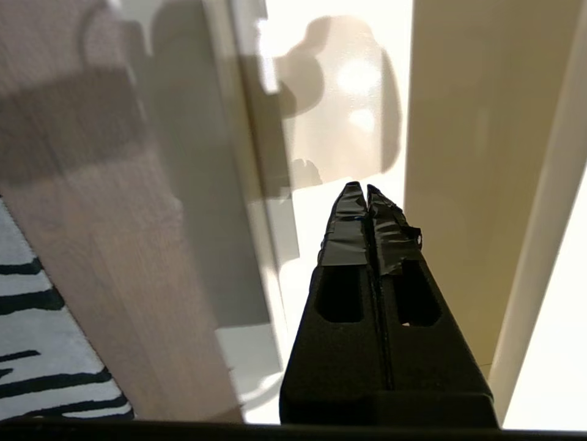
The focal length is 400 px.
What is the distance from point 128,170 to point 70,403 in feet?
1.627

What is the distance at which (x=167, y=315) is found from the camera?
0.680 metres

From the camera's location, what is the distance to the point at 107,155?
1.738 ft

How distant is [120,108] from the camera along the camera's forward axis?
50.0 centimetres

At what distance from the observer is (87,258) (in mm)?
607

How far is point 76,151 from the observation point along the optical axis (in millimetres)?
525

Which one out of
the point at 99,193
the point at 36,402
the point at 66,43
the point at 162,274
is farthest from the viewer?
the point at 36,402

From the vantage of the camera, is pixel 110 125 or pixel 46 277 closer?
pixel 110 125

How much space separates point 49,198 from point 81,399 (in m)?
0.417

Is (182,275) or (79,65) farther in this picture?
(182,275)

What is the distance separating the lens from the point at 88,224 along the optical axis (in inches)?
22.79

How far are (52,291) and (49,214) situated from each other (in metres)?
0.134

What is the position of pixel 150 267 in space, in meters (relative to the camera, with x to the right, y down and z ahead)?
(-0.219, 0.073, 0.627)

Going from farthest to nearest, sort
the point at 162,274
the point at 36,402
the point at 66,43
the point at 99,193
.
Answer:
the point at 36,402
the point at 162,274
the point at 99,193
the point at 66,43

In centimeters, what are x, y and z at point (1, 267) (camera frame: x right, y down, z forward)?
(-41.5, 6.8, 59.6)

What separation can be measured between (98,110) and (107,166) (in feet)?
0.240

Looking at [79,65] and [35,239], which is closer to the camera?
[79,65]

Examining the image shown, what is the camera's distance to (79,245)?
1.952 ft

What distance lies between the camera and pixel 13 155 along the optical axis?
519mm

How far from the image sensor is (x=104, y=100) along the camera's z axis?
19.48 inches

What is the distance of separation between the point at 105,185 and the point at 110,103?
11.3cm

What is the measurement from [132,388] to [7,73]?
562 mm

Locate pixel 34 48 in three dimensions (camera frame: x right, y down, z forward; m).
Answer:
(-0.285, -0.190, 0.461)
